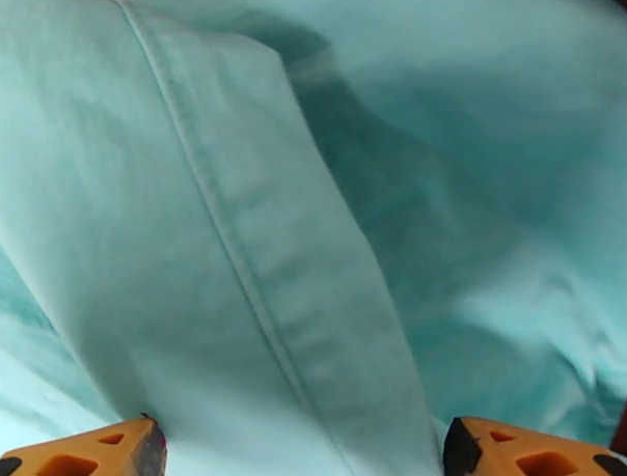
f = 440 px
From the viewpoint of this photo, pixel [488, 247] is 5 in away.
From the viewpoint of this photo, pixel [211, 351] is 3 in away.
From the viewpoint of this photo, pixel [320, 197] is 3 in away.
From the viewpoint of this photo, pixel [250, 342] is 3 in away.
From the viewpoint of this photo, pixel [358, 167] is 5 in away.
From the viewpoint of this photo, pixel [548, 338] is 5 in away.
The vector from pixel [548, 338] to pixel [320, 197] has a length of 4 in.
